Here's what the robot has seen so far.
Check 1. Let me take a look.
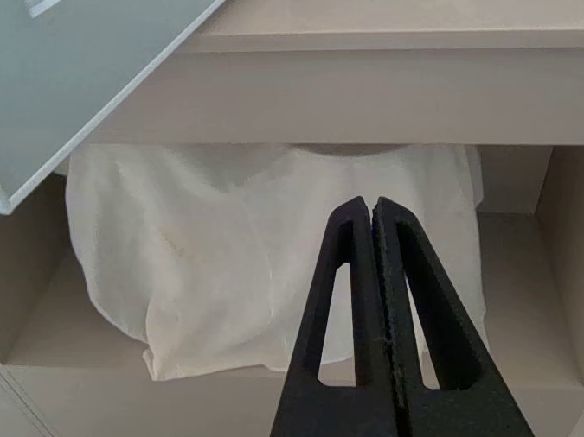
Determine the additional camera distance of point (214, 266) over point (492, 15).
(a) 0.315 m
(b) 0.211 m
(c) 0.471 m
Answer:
(a)
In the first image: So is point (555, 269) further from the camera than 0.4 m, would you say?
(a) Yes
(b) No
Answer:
(a)
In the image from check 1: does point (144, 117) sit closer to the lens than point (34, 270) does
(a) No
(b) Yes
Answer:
(b)
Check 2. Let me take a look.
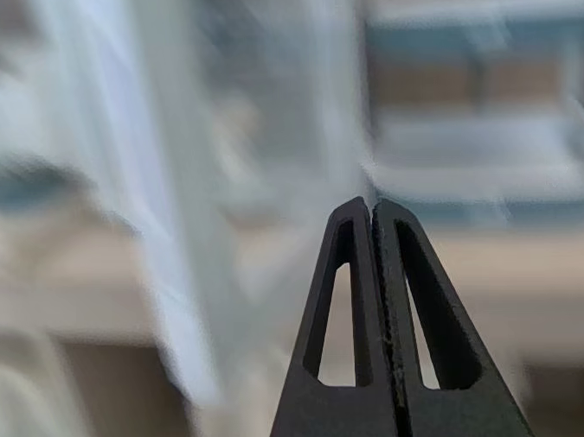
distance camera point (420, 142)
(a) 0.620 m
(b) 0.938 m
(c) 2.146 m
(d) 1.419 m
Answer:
(b)
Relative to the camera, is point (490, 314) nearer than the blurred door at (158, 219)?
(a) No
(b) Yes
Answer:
(a)
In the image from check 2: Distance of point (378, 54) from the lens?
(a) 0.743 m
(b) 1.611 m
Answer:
(a)
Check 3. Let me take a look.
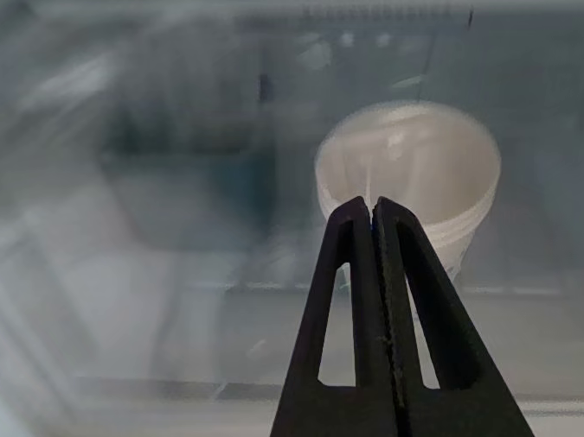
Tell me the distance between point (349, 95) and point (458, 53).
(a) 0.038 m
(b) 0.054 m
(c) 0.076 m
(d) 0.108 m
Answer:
(c)
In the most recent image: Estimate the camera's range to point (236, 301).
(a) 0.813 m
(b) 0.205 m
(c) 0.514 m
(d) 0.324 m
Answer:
(d)
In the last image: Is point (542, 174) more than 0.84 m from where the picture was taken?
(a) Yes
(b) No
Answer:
(b)
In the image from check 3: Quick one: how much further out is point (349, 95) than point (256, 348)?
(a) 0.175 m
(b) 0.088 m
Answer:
(b)
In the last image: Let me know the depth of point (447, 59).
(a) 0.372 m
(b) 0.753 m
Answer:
(a)
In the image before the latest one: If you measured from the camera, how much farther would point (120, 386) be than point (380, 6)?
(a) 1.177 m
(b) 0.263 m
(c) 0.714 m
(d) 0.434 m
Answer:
(b)
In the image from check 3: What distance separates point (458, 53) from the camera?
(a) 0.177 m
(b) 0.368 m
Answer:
(b)
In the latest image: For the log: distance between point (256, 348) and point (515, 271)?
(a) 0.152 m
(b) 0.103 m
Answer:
(a)
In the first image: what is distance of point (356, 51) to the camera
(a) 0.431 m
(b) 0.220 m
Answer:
(a)
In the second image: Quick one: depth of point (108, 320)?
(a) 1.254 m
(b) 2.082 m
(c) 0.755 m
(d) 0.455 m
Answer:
(c)
